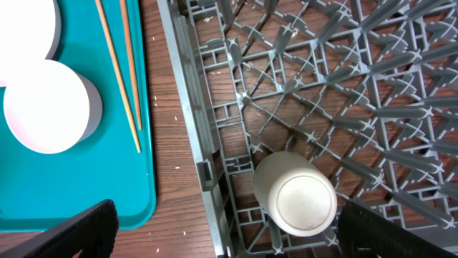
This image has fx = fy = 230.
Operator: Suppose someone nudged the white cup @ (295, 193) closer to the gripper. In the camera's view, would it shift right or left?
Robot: Left
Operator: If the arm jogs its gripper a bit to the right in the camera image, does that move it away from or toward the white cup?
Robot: Toward
